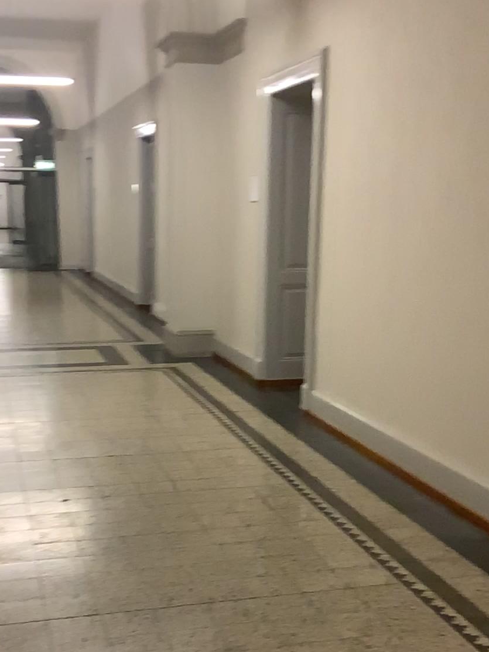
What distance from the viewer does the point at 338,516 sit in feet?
14.9

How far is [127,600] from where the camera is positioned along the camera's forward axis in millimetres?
3526

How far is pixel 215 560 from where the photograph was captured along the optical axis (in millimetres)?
3955

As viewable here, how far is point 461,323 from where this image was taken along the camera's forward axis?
4731 mm

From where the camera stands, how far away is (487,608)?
350 cm

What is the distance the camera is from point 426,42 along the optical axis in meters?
5.07
